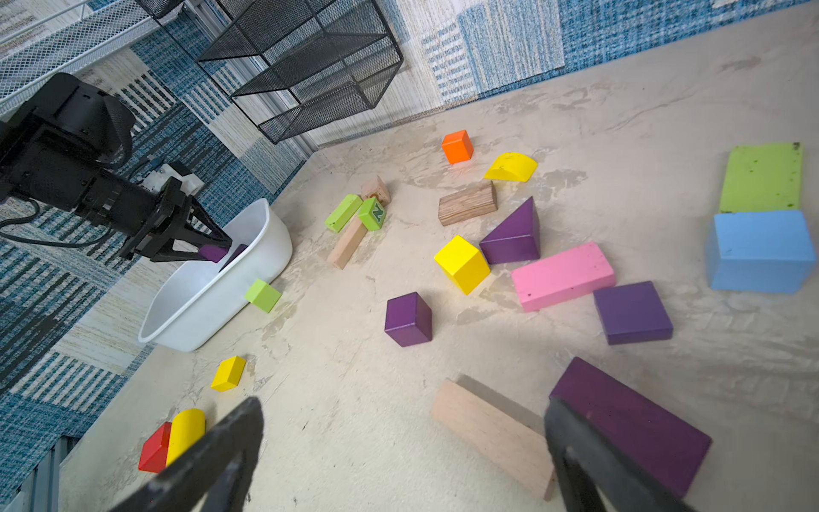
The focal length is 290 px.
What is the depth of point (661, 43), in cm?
34.1
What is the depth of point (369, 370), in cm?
25.7
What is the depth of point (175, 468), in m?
0.067
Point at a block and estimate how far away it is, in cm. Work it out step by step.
Pixel: (556, 280)
Edges: (555, 255), (571, 298)
Apparent size = √((571 − 555)² + (298 − 255)²) = 46 px
Actual size ≈ 3.1 cm
Depth = focal length × actual size / apparent size = 290 × 3.1 / 46 = 19.5 cm
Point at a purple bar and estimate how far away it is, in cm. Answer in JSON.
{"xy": [666, 446], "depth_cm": 13.0}
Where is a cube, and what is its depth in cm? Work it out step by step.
Pixel: (408, 324)
Edges: (407, 294), (408, 345)
Apparent size = √((408 − 407)² + (345 − 294)²) = 51 px
Actual size ≈ 4.1 cm
Depth = focal length × actual size / apparent size = 290 × 4.1 / 51 = 23.3 cm
